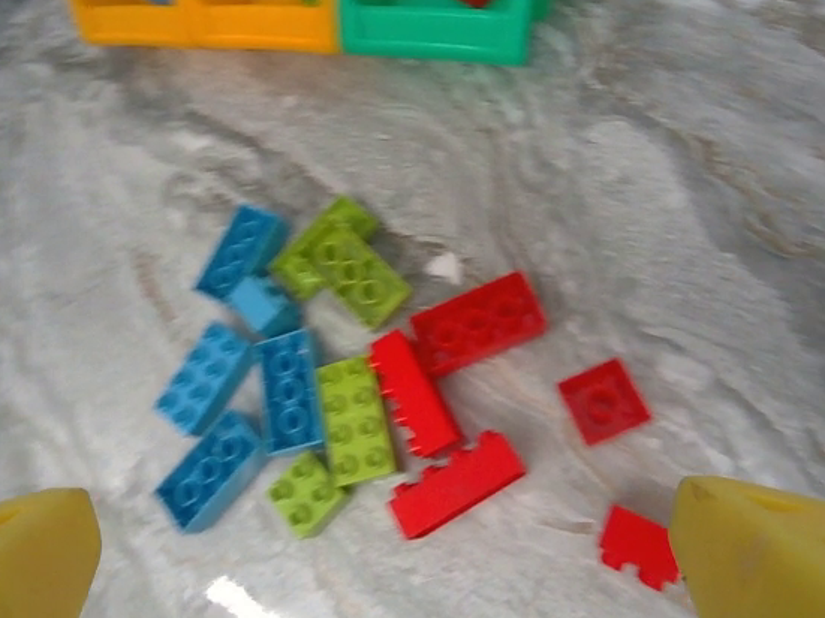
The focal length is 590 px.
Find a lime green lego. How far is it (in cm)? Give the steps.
Pixel: (354, 415)
Opposite edges: (341, 362), (366, 479)
Apparent size = sqrt((366 - 341)**2 + (479 - 362)**2) = 120 px
Physical size ~ 6.2 cm
Distance from the camera = focal length * physical size / apparent size = 590 * 6.2 / 120 = 30.5 cm
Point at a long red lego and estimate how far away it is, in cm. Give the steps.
Pixel: (476, 472)
Opposite edges: (397, 519), (512, 448)
Apparent size = sqrt((512 - 397)**2 + (519 - 448)**2) = 135 px
Physical size ~ 6.2 cm
Distance from the camera = focal length * physical size / apparent size = 590 * 6.2 / 135 = 27.1 cm
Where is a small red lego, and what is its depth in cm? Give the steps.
Pixel: (607, 407)
Opposite edges: (588, 370), (620, 432)
Apparent size = sqrt((620 - 588)**2 + (432 - 370)**2) = 70 px
Physical size ~ 3.1 cm
Distance from the camera = focal length * physical size / apparent size = 590 * 3.1 / 70 = 26.1 cm
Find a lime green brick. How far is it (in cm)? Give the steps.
Pixel: (304, 494)
Opposite edges: (286, 473), (329, 521)
Apparent size = sqrt((329 - 286)**2 + (521 - 473)**2) = 64 px
Physical size ~ 3.3 cm
Distance from the camera = focal length * physical size / apparent size = 590 * 3.3 / 64 = 30.4 cm
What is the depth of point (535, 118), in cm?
35.3
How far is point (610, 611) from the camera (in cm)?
25.7
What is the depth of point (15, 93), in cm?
52.7
